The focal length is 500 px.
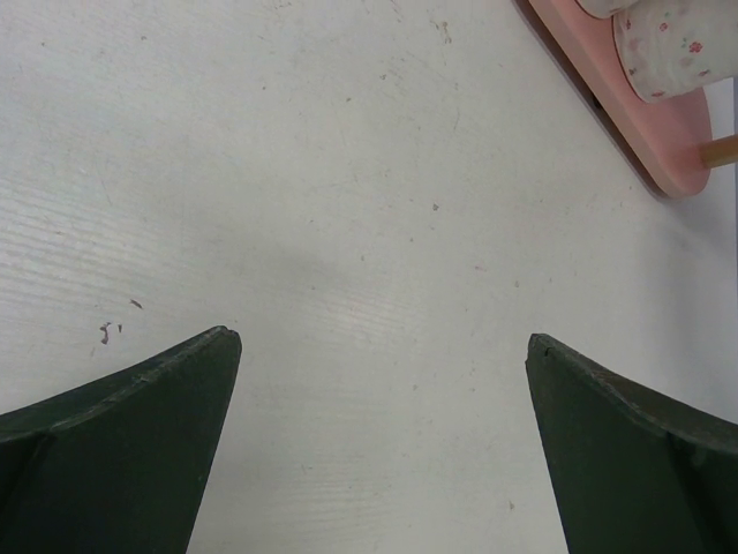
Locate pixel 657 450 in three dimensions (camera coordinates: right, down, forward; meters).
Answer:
(0.043, 0.026, 0.071)

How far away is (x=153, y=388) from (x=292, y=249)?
16.0 centimetres

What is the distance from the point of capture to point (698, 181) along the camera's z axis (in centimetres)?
52.6

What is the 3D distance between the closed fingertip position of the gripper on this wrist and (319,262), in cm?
12.4

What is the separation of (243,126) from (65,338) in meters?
0.12

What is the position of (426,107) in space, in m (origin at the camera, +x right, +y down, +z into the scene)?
(0.038, -0.110, 0.326)

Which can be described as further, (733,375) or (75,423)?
(733,375)

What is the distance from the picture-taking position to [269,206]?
25.3 centimetres

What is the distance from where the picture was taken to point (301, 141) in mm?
267

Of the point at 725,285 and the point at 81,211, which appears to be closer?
the point at 81,211

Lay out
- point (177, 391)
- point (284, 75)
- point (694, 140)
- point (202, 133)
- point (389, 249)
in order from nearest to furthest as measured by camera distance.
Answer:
point (177, 391) → point (202, 133) → point (284, 75) → point (389, 249) → point (694, 140)

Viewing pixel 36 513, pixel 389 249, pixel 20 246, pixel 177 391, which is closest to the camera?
pixel 36 513

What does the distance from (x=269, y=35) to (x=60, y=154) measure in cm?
12.0

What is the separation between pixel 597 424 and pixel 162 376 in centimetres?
8.8

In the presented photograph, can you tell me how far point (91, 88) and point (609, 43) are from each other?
413mm

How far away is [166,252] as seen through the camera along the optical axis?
0.728ft

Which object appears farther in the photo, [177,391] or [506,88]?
[506,88]

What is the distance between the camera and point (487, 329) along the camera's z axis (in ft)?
1.11

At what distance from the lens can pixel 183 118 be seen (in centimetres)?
23.2

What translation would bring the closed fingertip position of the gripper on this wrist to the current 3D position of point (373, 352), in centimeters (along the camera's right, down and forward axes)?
(-0.1, 2.4, 13.2)

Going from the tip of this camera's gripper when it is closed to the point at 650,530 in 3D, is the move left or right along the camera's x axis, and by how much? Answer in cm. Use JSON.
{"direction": "right", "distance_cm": 4.0}

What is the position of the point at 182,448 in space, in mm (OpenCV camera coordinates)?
(-42, 39, 115)

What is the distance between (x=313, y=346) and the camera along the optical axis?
0.850ft

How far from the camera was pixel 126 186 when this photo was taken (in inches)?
8.46

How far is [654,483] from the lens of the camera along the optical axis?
7.2cm

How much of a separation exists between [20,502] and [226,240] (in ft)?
0.59

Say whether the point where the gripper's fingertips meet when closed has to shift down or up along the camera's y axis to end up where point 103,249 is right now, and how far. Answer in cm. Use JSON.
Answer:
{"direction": "up", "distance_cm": 3.0}
